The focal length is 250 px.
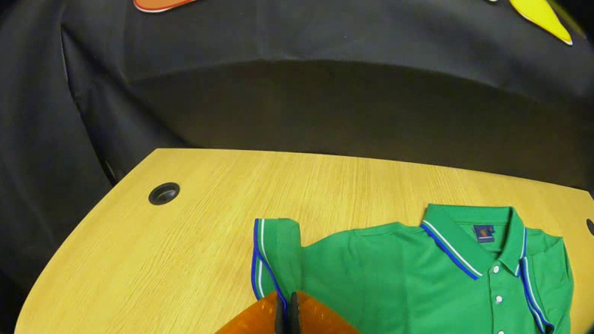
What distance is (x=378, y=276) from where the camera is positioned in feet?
0.627

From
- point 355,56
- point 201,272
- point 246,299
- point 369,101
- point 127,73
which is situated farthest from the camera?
point 127,73

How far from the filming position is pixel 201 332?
0.472 ft

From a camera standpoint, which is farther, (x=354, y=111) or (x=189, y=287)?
(x=354, y=111)

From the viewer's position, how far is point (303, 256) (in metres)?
0.218

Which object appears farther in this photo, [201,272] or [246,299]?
[201,272]

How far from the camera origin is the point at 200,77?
340mm

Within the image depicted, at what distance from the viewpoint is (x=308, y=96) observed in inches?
12.88

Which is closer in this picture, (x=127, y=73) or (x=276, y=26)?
(x=276, y=26)

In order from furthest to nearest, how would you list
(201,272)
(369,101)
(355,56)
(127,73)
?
(127,73) > (369,101) > (355,56) > (201,272)

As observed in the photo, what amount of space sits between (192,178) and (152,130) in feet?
0.697

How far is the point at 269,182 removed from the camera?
0.331 metres

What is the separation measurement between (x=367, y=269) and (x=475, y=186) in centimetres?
24.1

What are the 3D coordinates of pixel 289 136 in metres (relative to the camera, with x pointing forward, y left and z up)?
(0.381, 0.012, 0.056)

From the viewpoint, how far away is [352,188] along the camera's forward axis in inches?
12.19

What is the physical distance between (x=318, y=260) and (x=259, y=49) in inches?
12.16

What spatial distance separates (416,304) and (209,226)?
239 millimetres

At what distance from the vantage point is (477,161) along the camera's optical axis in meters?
0.313

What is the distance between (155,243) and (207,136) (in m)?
0.248

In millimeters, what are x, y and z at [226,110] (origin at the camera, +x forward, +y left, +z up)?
(373, 112, 107)

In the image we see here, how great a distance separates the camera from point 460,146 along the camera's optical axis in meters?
0.308

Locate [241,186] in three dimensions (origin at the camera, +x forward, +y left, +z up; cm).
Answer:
(32.5, 7.7, -3.0)

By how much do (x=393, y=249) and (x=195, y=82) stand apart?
387 mm
